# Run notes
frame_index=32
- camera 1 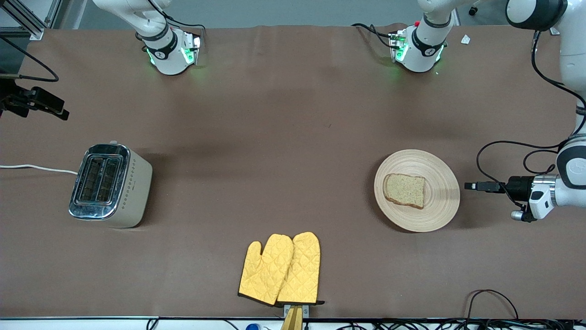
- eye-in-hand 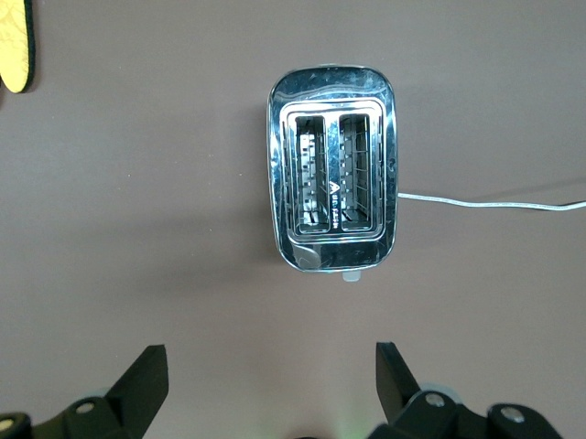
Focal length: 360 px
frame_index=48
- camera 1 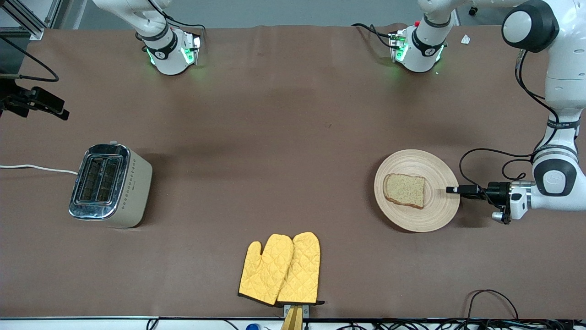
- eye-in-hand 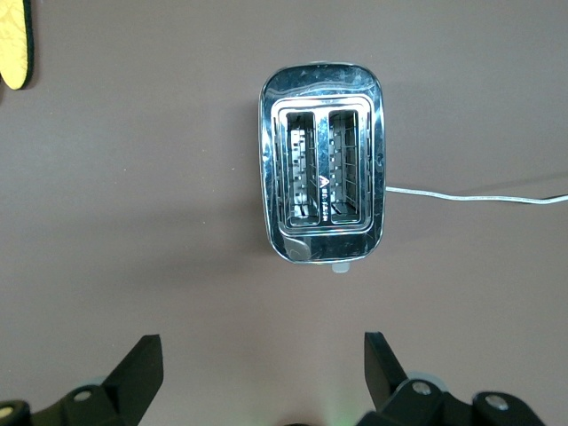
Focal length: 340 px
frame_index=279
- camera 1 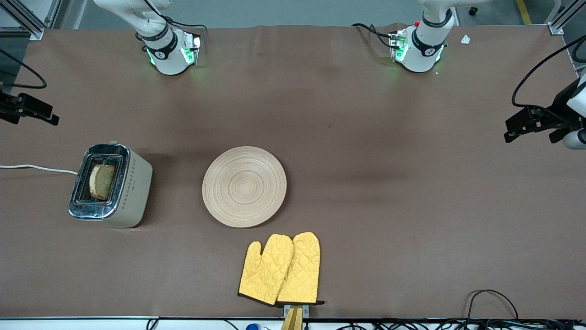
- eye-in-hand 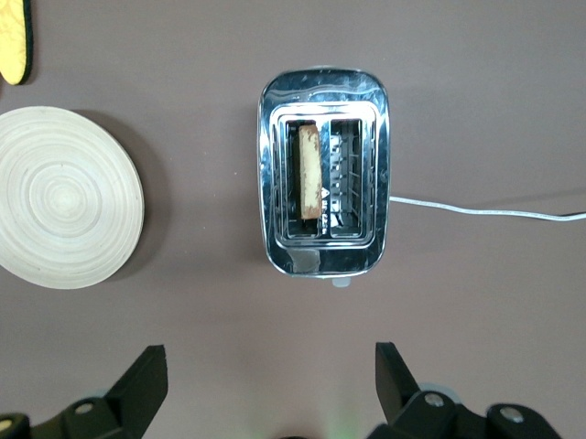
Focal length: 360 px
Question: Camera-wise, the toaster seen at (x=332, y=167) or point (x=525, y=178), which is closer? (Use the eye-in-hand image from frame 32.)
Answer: In the depth comparison of the toaster seen at (x=332, y=167) and point (x=525, y=178), the closer one is the toaster seen at (x=332, y=167).

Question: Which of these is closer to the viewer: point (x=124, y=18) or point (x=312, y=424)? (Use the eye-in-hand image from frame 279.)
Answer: Between point (x=124, y=18) and point (x=312, y=424), the lens is nearest to point (x=124, y=18).

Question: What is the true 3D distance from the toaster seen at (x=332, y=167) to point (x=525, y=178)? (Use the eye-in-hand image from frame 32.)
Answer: The Euclidean distance from the toaster seen at (x=332, y=167) to point (x=525, y=178) measures 39.9 cm.

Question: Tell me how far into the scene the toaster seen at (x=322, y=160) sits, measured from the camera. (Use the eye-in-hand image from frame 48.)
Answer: The distance between the camera and the toaster seen at (x=322, y=160) comes out to 42.4 cm.

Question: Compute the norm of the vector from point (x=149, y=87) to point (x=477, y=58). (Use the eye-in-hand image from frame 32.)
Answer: The distance from point (x=149, y=87) to point (x=477, y=58) is 53.9 cm.

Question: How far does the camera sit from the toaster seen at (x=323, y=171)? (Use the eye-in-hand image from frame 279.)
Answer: Measured from the camera, the toaster seen at (x=323, y=171) is 41.5 cm away.

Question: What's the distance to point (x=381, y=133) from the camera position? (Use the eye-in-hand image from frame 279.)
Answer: From where the picture was taken, point (x=381, y=133) is about 40.6 cm away.

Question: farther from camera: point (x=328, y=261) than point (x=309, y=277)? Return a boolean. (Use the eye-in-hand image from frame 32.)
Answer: false

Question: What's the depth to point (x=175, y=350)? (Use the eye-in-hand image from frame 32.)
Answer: Point (x=175, y=350) lies at roughly 65.8 cm from the camera.

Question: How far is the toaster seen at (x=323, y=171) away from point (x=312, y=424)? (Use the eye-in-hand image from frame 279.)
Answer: The distance from the toaster seen at (x=323, y=171) to point (x=312, y=424) is 53.4 cm.

